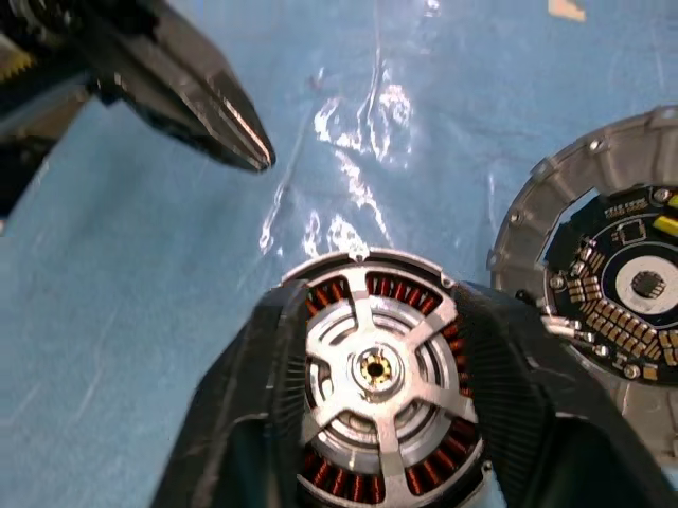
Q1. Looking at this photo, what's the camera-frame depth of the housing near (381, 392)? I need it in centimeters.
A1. 12.9cm.

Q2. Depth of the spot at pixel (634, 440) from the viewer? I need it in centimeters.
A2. 5.7cm.

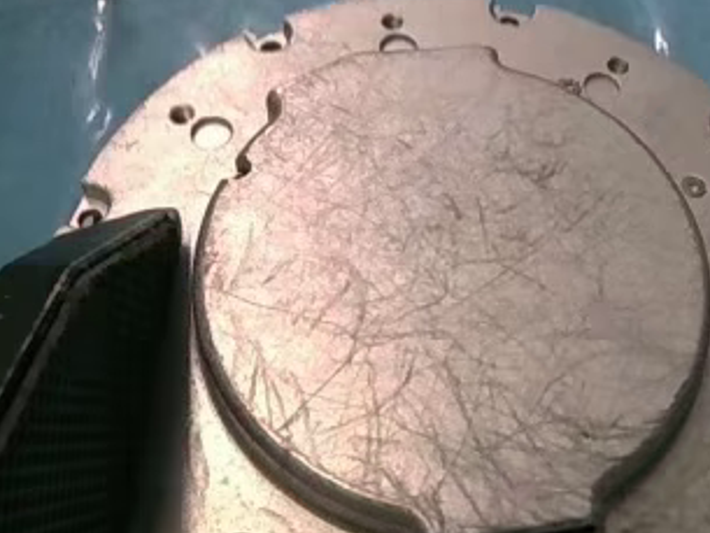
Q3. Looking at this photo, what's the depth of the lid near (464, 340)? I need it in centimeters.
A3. 9.0cm.

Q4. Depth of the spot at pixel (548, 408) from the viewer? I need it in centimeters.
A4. 8.6cm.

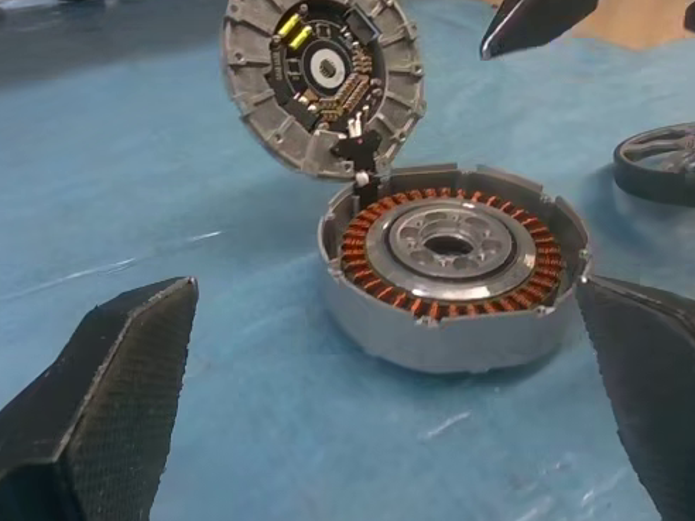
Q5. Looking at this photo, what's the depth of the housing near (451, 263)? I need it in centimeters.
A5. 18.1cm.

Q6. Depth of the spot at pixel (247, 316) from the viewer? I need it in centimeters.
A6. 20.6cm.

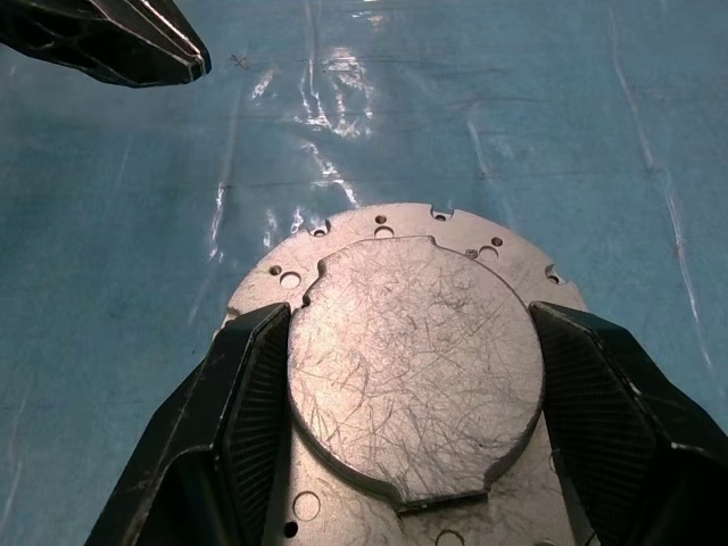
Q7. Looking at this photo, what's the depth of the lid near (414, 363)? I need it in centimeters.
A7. 9.2cm.

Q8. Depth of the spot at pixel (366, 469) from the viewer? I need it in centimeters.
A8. 7.9cm.

